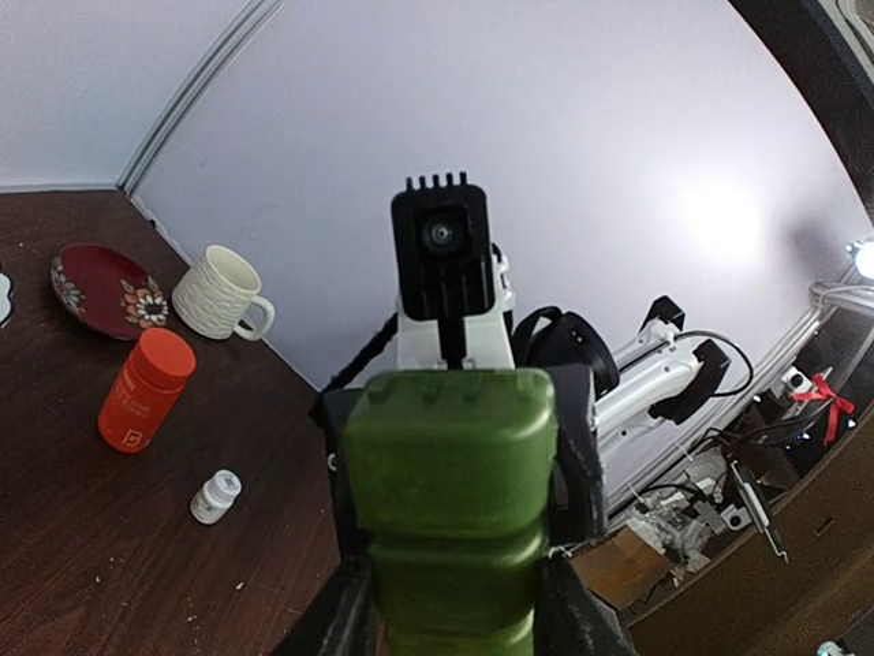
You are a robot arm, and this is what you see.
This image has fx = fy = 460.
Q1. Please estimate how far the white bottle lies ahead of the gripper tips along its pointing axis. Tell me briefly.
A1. It's 18.9 cm.

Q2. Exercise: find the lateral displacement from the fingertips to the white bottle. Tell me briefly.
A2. About 18.8 cm to the left.

